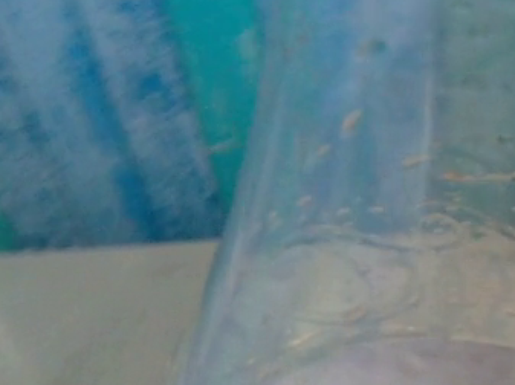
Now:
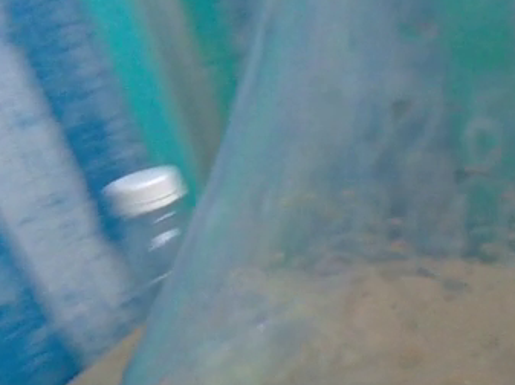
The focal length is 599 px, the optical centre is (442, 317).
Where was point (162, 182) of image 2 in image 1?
out of view
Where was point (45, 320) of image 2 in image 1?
out of view
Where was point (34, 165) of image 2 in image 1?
out of view
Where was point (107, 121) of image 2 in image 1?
out of view
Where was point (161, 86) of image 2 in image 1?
out of view
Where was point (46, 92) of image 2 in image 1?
out of view
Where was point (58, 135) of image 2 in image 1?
out of view
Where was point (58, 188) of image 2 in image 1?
out of view
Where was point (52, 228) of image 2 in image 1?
out of view
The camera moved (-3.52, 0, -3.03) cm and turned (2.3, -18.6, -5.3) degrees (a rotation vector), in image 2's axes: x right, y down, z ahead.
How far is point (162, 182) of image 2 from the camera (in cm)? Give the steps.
Match in image 1: out of view, so can't triangulate
Depth by eye ≈ 37.6 cm
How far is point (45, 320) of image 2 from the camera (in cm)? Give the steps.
Match in image 1: out of view, so can't triangulate
Depth by eye ≈ 56.1 cm
